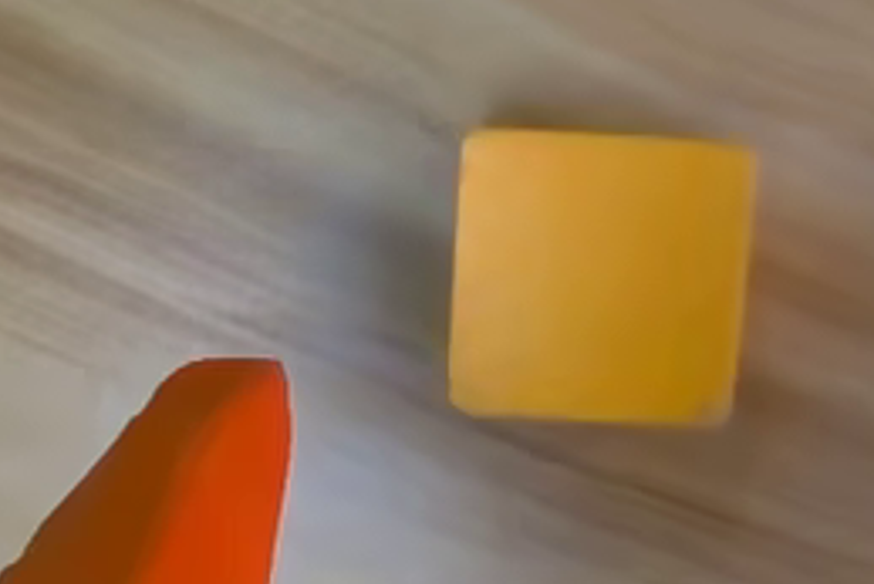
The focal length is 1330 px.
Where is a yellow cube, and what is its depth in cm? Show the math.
Pixel: (602, 248)
Edge pixels: (458, 269), (744, 287)
Span in the image = √((744 - 458)² + (287 - 269)²) = 287 px
Physical span ≈ 4.0 cm
Distance = focal length · physical span / span in the image = 1330 · 4.0 / 287 = 18.5 cm
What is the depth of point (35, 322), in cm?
21.4
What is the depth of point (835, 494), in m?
0.23
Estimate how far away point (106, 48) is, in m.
0.21
